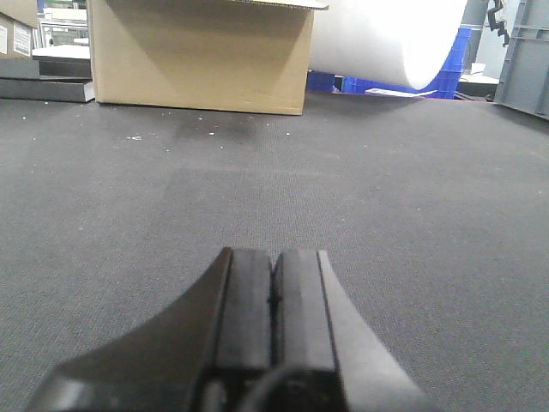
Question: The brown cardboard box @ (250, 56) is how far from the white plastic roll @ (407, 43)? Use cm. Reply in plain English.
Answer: roughly 38.1 centimeters

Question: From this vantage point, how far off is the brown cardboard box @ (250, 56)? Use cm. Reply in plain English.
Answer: Roughly 88.7 centimeters from the viewpoint.

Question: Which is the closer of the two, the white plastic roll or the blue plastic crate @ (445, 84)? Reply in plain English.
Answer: The nearer one is the white plastic roll.

